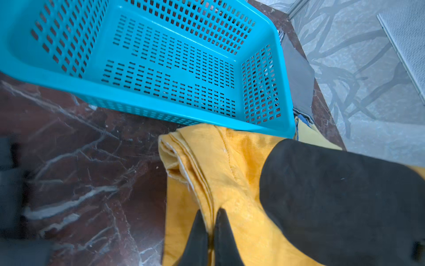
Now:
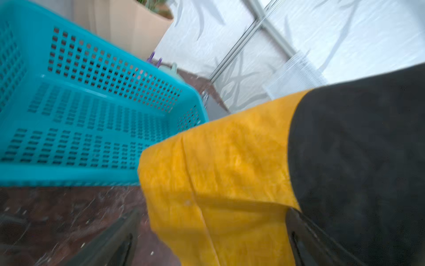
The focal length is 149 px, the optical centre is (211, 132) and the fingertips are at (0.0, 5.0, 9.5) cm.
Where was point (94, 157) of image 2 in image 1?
[164, 94]
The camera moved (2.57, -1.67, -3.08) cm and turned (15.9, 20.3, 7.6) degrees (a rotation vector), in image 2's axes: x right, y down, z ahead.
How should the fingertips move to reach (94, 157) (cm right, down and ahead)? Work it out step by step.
Same point in image 1: (164, 94)
Lens distortion: small, but non-square pixels can throw off triangulation
Depth by eye ≈ 25.9 cm
Right of the camera ≈ -20.4 cm
Down from the camera ≈ 4.2 cm
From the fingertips = (right, down, depth) - fingertips = (-20.4, 4.2, 25.9) - (0.0, 5.0, 9.5) = (-20.4, -0.8, 16.4) cm
Would the fingertips close on that exact spot? no
